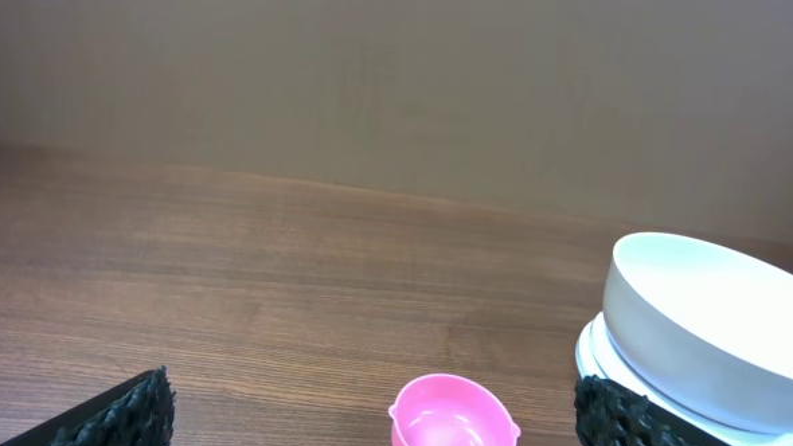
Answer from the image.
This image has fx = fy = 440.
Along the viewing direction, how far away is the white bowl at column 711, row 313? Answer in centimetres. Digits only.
36.1
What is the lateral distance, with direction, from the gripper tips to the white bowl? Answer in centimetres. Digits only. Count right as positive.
27.3
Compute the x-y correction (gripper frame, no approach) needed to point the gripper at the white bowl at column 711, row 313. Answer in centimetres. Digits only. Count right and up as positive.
[27.3, -14.0]
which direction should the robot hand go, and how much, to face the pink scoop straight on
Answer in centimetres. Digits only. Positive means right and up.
[4.6, -16.2]
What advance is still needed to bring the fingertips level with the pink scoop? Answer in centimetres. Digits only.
12.8
